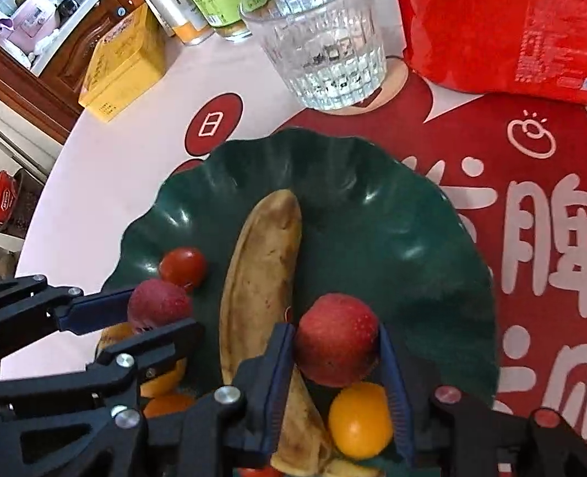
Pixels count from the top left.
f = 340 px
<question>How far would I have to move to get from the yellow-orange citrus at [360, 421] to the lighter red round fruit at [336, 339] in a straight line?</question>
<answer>4.5 centimeters.</answer>
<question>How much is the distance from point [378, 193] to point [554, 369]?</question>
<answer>12.9 centimeters.</answer>
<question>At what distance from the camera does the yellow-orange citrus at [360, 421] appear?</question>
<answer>12.1 centimeters.</answer>
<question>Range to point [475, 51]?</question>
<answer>14.8 centimeters.</answer>
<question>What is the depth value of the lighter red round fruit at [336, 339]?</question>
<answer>10.7 centimeters.</answer>
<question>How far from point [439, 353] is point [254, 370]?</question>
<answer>8.6 centimeters.</answer>
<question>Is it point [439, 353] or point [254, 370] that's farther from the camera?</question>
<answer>Point [439, 353].</answer>
